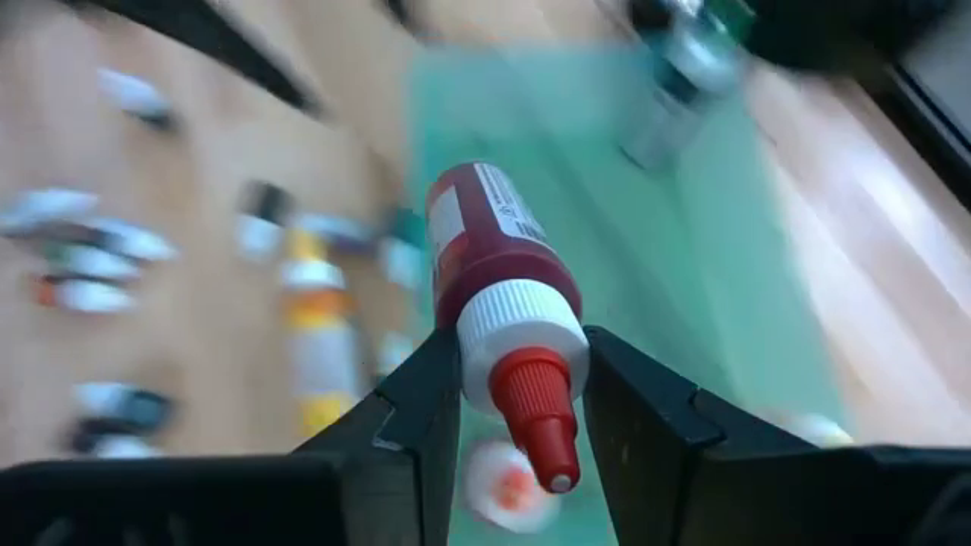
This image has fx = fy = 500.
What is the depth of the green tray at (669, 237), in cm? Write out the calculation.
Real span ≈ 26.8 cm
Opposite edges: (412, 74), (799, 284)
Span in pixels = sqrt((799 - 412)^2 + (284 - 74)^2) = 440 px
Distance from the camera = focal length * real span / span in pixels = 500 * 26.8 / 440 = 30.5 cm
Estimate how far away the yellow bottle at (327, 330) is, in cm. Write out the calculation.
Real span ≈ 3.1 cm
Opposite edges: (291, 335), (352, 327)
Span in pixels = sqrt((352 - 291)^2 + (335 - 327)^2) = 62 px
Distance from the camera = focal length * real span / span in pixels = 500 * 3.1 / 62 = 25.0 cm
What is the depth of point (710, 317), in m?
0.299
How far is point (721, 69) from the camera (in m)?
0.245
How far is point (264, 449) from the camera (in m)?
0.266
